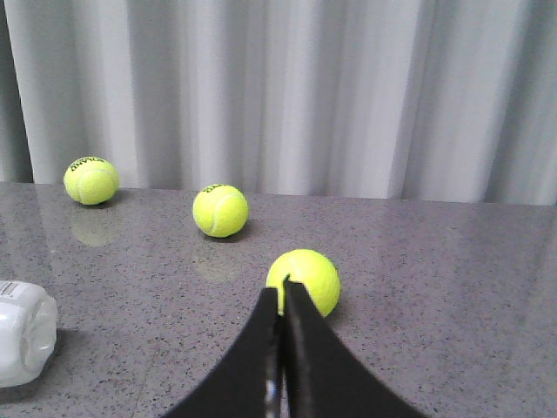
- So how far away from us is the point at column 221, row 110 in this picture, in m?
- I'd say 0.649 m.
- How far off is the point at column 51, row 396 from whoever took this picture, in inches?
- 12.2 in from the camera.
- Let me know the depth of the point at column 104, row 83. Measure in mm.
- 632 mm.
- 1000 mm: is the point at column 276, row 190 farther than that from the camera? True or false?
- False
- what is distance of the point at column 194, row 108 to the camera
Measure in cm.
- It's roughly 66.1 cm from the lens.
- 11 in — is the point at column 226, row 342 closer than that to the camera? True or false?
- False
